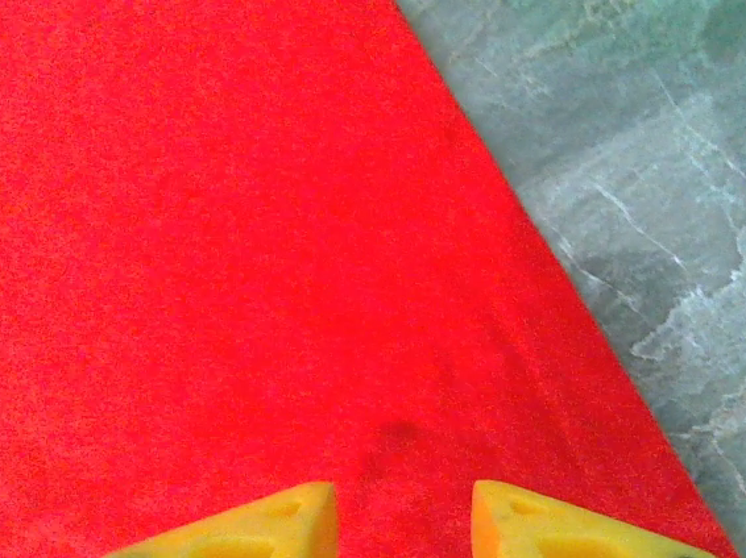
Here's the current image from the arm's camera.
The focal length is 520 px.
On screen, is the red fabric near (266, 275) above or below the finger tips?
above
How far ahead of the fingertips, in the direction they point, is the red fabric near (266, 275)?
7 cm
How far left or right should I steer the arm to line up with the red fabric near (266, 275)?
left by 4 cm
